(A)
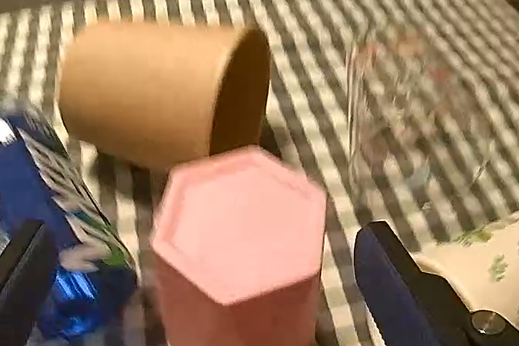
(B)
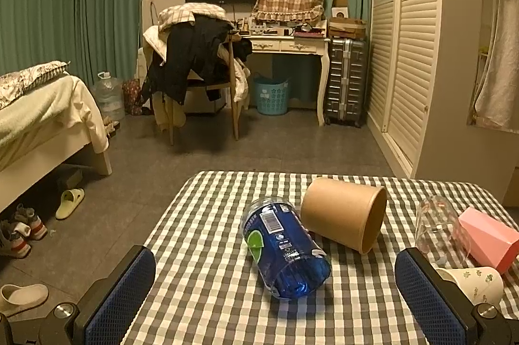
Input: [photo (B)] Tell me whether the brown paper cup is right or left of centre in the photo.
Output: right
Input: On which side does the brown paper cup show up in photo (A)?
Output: left
